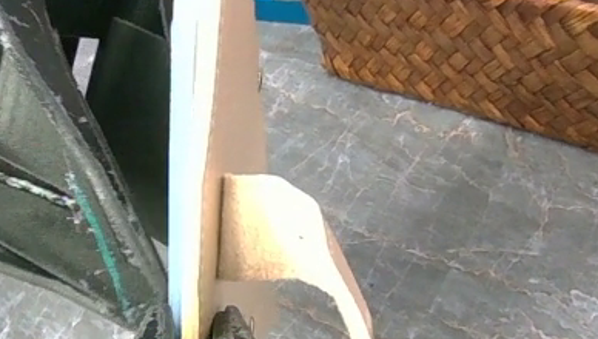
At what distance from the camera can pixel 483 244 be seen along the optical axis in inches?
11.62

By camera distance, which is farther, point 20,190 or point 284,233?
point 20,190

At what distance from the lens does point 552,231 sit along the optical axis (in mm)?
289

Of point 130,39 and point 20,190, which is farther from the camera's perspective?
point 130,39

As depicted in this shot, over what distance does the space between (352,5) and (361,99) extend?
0.058 m

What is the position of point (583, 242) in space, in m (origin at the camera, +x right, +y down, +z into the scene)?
(0.112, 0.030, 0.281)

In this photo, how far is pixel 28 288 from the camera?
0.373m

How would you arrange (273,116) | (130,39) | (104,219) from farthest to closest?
(273,116) → (130,39) → (104,219)

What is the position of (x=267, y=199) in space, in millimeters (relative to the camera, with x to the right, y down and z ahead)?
(-6, 6, 122)

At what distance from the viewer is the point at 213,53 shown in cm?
11.8

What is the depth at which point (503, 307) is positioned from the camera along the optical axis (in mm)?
274

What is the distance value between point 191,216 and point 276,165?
0.820 feet

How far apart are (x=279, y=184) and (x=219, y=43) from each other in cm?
2.7

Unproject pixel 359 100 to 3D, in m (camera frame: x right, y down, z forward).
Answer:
(0.031, -0.036, 0.375)

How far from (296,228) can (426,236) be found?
0.641 feet

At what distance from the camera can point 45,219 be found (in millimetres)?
156

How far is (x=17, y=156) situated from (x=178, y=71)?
5.9cm

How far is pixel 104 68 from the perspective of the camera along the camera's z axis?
209 millimetres

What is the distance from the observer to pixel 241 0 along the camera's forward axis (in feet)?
0.423

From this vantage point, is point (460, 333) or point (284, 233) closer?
point (284, 233)

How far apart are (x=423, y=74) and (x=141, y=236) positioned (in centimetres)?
22.0

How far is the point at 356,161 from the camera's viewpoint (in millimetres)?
349

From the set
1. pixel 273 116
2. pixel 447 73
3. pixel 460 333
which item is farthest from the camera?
pixel 273 116
